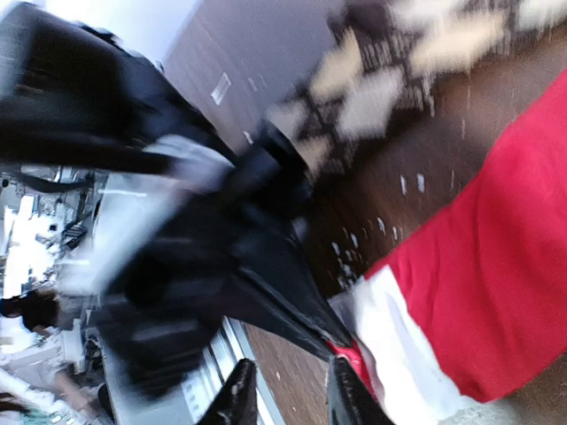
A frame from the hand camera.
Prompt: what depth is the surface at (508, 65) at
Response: 111 millimeters.

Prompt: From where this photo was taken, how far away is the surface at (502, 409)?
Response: 89 millimeters.

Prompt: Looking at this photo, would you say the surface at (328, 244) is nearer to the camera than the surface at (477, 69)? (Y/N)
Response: N.

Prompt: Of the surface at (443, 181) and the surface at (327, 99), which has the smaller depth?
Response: The surface at (443, 181).

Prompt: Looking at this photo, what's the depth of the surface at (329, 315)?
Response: 132 millimeters.

